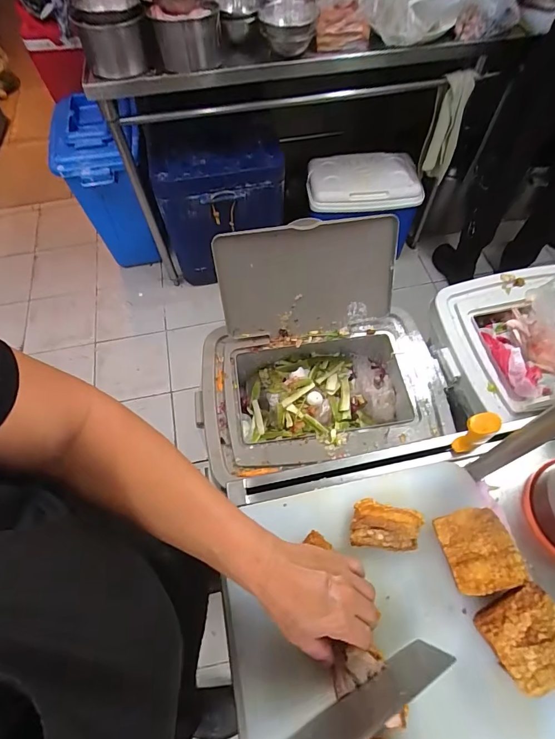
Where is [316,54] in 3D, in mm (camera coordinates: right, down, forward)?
(113, -923, 1175)

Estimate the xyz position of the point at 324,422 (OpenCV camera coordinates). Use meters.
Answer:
(0.109, 0.122, 0.936)

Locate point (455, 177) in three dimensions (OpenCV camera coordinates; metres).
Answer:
(0.757, -0.816, 1.706)

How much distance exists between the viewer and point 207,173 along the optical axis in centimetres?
137.2

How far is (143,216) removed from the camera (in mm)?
1597

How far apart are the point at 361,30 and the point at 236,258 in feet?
3.089

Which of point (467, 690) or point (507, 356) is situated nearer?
point (467, 690)

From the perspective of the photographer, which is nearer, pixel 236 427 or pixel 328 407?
pixel 236 427

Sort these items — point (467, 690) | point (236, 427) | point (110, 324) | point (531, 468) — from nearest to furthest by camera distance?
point (467, 690) → point (531, 468) → point (236, 427) → point (110, 324)

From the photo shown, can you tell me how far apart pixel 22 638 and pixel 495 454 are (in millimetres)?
480

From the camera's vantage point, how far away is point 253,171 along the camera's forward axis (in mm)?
1398

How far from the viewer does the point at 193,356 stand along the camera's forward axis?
1.671 m

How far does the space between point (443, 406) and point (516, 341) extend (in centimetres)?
25.2

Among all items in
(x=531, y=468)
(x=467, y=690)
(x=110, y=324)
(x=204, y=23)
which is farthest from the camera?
(x=110, y=324)

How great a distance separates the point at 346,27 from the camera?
1.174 meters

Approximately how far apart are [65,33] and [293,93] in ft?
3.586

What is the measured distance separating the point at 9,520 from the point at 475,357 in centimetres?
84.9

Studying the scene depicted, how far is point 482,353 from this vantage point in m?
0.849

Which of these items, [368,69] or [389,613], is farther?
[368,69]

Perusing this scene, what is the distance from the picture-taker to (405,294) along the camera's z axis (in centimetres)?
179.4

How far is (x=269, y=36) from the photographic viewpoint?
1.168m

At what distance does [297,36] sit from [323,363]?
92.4cm

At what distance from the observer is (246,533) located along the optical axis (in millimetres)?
421
